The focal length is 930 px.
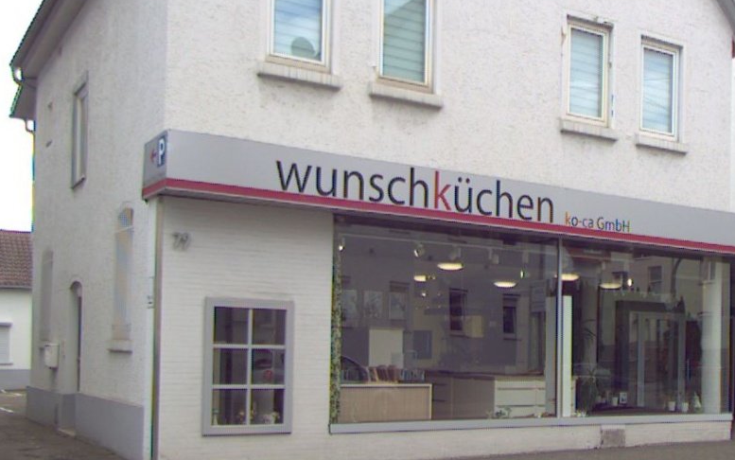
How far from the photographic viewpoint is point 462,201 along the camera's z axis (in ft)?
38.7

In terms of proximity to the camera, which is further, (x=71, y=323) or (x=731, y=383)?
(x=731, y=383)

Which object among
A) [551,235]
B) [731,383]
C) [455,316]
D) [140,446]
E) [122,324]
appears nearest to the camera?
[140,446]

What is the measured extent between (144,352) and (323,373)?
212cm

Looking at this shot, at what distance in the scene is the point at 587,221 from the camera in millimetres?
12703

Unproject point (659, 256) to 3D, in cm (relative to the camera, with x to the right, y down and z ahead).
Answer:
(520, 45, 1626)

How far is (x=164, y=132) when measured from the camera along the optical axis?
1007 centimetres

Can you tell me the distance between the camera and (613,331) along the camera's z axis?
57.3 ft

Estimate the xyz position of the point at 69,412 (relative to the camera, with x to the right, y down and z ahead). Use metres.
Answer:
(-4.65, 2.76, 14.80)

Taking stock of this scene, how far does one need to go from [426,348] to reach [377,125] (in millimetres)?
10732

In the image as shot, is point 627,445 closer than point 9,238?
Yes

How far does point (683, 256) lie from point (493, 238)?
4230mm

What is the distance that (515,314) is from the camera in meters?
18.9

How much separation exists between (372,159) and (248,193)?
152cm

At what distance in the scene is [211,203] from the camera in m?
10.8

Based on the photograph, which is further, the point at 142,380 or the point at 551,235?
the point at 551,235

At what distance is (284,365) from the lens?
10.9 metres

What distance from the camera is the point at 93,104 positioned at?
45.2 ft

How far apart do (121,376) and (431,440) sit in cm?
394

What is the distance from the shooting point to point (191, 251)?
10596 mm

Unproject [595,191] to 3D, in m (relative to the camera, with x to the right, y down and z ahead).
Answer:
(3.15, -0.51, 12.81)

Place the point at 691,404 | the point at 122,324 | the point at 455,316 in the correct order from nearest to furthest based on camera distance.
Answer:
the point at 122,324, the point at 691,404, the point at 455,316

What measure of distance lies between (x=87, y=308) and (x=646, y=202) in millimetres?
8080
